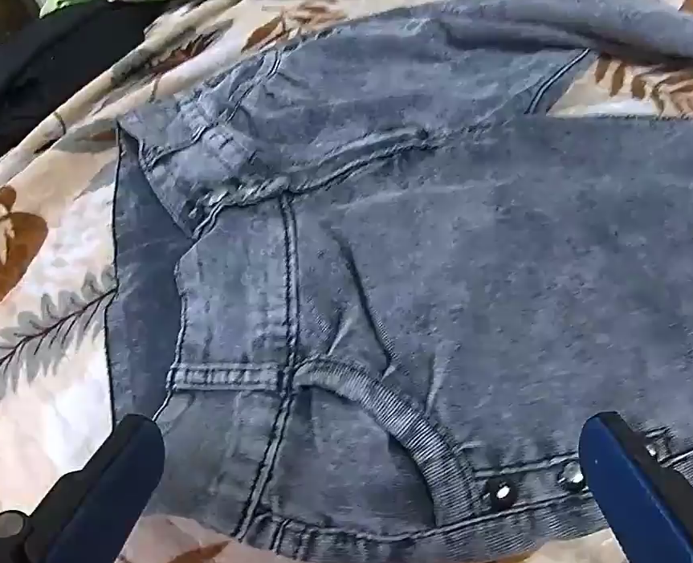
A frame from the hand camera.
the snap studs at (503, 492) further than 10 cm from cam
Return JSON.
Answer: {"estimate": true}
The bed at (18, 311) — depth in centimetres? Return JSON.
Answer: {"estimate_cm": 27.3}
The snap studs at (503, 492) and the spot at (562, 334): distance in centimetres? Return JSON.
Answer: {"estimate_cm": 7.0}
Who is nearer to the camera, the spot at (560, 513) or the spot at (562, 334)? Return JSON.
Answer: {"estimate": "spot at (560, 513)"}
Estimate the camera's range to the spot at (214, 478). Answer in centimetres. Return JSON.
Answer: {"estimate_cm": 17.6}
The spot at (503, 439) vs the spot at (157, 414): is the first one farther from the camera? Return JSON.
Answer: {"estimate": false}
